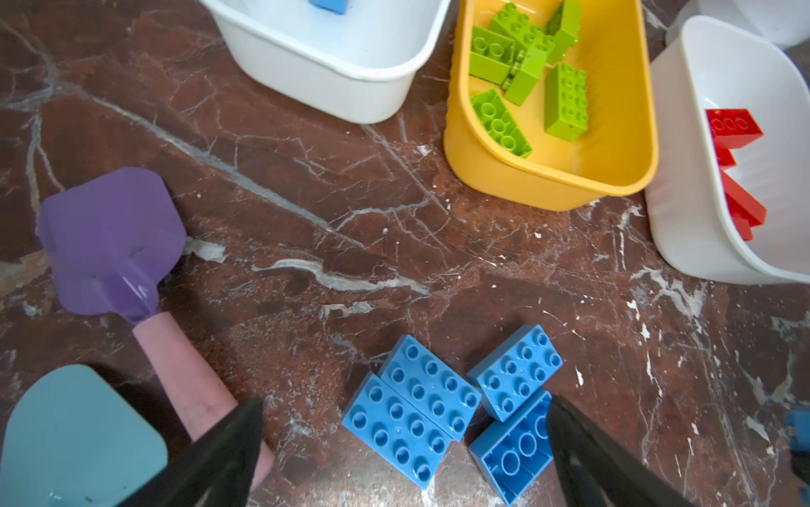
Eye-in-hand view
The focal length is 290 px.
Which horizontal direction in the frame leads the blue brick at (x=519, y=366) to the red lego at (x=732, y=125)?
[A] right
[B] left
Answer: A
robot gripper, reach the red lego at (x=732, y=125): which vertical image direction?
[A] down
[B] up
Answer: B
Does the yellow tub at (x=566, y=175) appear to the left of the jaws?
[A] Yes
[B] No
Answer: B
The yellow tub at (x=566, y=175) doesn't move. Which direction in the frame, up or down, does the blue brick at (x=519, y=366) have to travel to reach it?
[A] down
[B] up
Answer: B
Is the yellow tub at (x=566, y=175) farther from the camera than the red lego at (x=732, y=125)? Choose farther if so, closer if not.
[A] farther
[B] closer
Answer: B
